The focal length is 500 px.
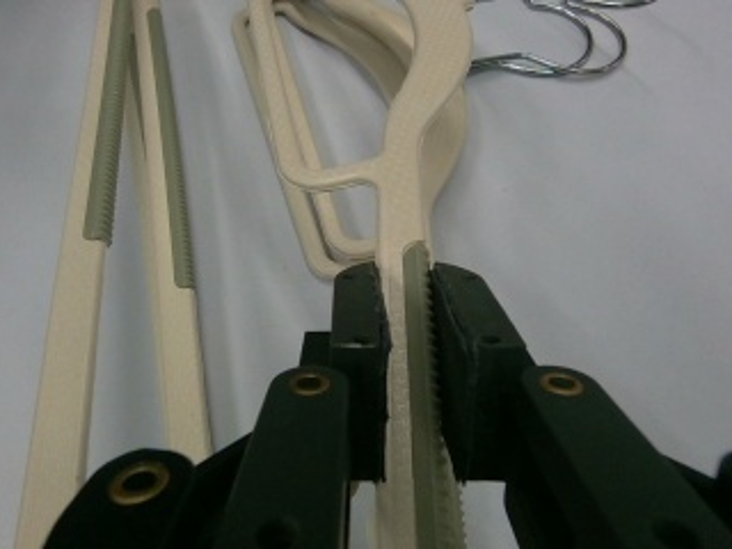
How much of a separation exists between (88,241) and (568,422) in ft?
0.377

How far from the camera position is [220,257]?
0.581 ft

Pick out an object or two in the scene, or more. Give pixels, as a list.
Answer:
- top hanger [408, 207]

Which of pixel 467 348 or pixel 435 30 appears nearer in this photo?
pixel 467 348

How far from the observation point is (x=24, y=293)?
0.571ft

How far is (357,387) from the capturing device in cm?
7.4

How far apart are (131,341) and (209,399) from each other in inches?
1.39

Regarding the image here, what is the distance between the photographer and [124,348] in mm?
163

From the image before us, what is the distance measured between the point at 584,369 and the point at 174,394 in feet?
0.400

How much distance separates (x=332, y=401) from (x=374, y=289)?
1.13 inches

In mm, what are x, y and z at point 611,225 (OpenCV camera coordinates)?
(87, -17, 176)

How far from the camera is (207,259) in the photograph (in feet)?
0.580

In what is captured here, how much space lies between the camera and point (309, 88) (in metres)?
0.214

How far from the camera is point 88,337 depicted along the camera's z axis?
0.104m

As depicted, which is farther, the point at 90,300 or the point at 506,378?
the point at 90,300

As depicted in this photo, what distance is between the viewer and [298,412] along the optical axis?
0.063 meters

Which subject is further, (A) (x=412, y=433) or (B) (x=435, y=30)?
(B) (x=435, y=30)

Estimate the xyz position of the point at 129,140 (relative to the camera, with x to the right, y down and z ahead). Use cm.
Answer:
(-9.7, -5.5, 20.1)
